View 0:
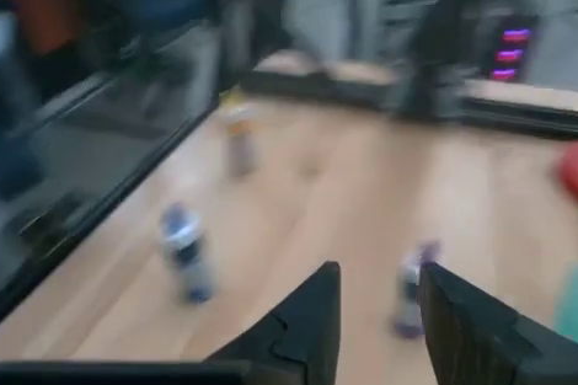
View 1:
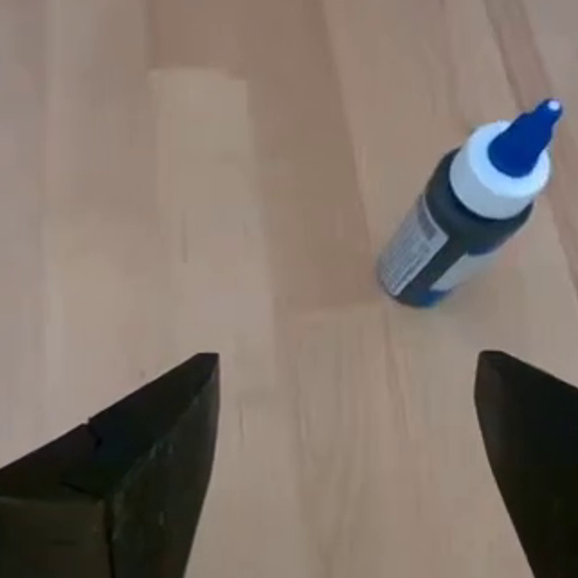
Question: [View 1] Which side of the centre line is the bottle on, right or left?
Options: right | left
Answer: right

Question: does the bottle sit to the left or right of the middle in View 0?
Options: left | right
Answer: left

